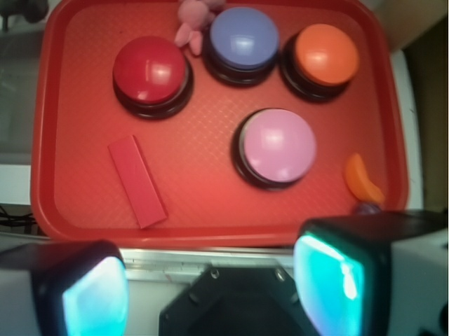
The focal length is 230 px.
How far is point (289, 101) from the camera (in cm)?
27.3
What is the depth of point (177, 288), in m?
0.238
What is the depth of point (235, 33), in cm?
24.2
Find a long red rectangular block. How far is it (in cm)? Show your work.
Location: (137, 181)
Opposite edges: (120, 139), (154, 223)
Size in pixels = sqrt((154 - 120)^2 + (223 - 139)^2) = 91 px
Actual size: about 9.6 cm
Distance from the camera = focal length * actual size / size in pixels = 230 * 9.6 / 91 = 24.3 cm
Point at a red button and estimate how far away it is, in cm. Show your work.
Location: (151, 72)
Opposite edges: (113, 71), (186, 71)
Size in pixels = 186 - 113 = 73 px
Actual size: about 7.7 cm
Distance from the camera = focal length * actual size / size in pixels = 230 * 7.7 / 73 = 24.3 cm
